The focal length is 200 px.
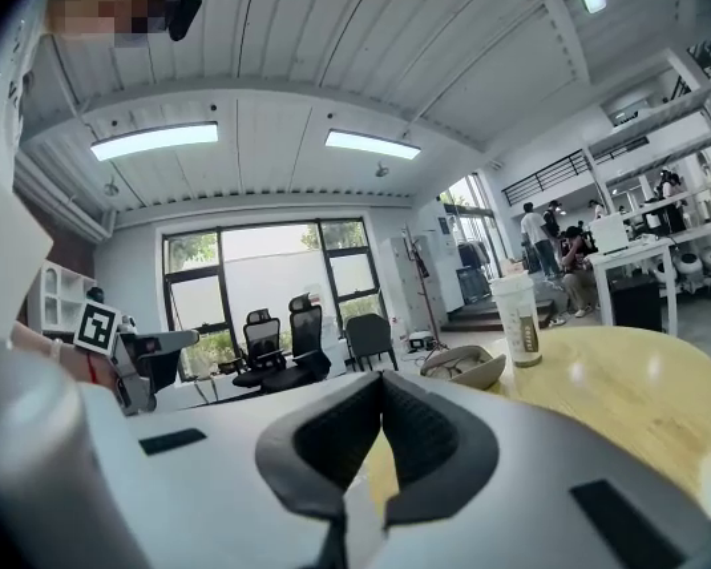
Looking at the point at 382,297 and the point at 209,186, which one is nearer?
the point at 209,186

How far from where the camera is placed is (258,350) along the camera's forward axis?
91.38 inches

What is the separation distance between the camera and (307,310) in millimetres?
1943

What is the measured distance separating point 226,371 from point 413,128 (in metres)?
3.89

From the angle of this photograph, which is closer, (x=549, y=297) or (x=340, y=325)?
(x=549, y=297)

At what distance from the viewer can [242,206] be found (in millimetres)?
2669

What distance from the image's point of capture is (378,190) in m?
3.54

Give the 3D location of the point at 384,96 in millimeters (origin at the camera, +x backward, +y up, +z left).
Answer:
(-1546, 1906, -241)

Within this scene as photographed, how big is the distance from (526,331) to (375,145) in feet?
7.31

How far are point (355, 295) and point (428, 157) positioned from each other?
2.65 metres

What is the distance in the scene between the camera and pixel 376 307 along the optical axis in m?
3.74

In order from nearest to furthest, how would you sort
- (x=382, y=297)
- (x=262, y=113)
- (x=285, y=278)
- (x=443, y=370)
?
(x=443, y=370), (x=262, y=113), (x=285, y=278), (x=382, y=297)

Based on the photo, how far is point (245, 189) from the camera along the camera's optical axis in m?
2.58

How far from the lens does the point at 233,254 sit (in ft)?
9.60

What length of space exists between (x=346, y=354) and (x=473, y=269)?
10.363ft

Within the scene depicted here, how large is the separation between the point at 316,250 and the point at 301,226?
0.51 meters

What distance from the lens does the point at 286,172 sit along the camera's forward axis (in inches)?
97.00

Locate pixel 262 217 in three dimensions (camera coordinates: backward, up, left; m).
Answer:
(-2.952, 1.030, 1.472)

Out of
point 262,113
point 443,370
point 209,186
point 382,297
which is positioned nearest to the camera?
point 443,370

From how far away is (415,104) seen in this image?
5.489 feet

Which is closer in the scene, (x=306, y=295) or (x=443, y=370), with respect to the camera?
(x=443, y=370)

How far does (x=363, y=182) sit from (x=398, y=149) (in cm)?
126.2

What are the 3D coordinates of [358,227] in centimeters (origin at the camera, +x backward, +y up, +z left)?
(-381.3, 109.8, -4.0)
